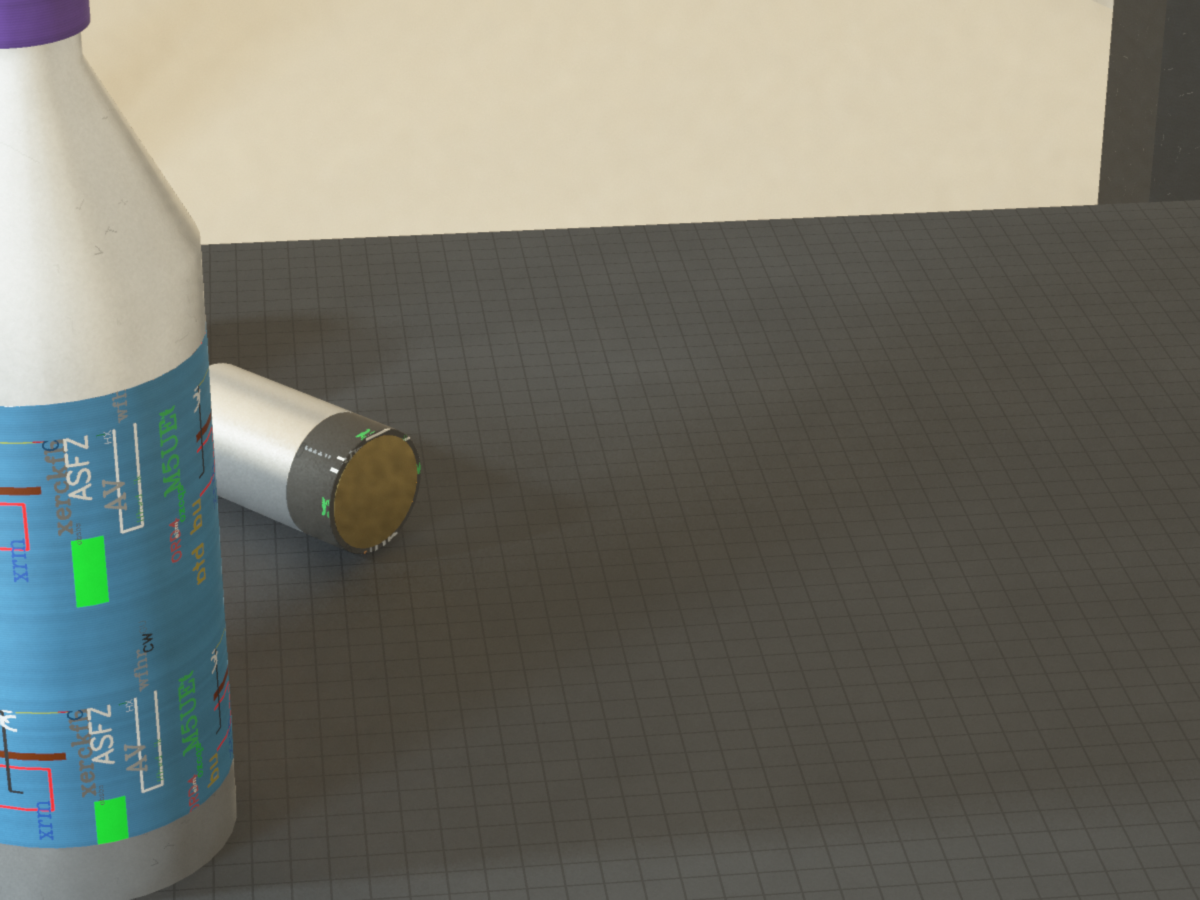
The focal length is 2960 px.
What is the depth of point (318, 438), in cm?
73.7
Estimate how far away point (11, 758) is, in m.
0.594
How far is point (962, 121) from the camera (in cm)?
328.5
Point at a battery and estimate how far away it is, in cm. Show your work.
Pixel: (310, 462)
Endpoints: (278, 520), (324, 402)
Span in pixels = √((324 − 278)² + (520 − 402)²) = 127 px
Real span ≈ 3.2 cm
Distance from the camera = focal length × real span ÷ span in pixels = 2960 × 3.2 ÷ 127 = 74.6 cm
